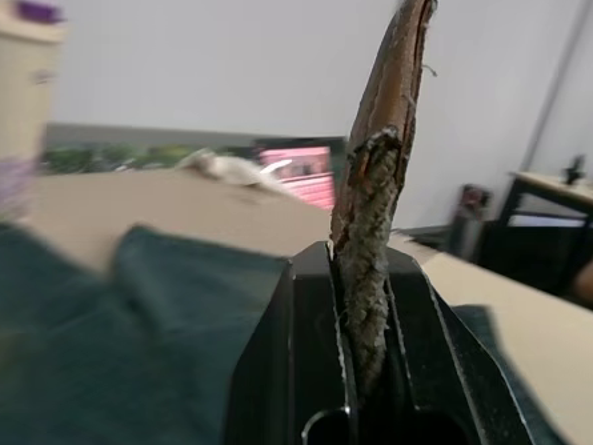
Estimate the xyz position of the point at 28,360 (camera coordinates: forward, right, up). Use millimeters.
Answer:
(276, -142, -73)

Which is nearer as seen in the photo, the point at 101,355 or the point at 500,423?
the point at 500,423

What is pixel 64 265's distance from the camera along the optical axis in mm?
376

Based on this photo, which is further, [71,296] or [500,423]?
[71,296]

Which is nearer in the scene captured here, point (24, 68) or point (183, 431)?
point (183, 431)

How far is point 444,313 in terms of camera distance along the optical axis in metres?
0.066

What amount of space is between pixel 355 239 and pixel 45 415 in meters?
0.234

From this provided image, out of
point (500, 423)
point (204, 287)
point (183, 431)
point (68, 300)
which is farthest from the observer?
point (204, 287)

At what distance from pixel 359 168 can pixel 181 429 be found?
0.227m

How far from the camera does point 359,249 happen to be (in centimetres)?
6.8

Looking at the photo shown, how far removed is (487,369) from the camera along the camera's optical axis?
6.2 centimetres

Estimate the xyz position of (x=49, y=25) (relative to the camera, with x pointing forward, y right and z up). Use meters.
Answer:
(0.396, -0.188, 0.149)

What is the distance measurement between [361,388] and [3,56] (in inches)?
16.13

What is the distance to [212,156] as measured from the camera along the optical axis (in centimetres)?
77.2

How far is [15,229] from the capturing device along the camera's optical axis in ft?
1.343

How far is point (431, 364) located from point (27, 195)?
44.6cm

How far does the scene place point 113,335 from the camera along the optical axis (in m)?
0.308

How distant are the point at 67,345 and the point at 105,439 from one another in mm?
73

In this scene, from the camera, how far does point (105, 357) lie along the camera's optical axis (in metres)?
0.290

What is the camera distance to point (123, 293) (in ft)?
1.180

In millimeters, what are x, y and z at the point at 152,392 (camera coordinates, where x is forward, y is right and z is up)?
(275, -76, -90)

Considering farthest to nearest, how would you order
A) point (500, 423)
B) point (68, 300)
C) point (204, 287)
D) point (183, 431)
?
point (204, 287)
point (68, 300)
point (183, 431)
point (500, 423)
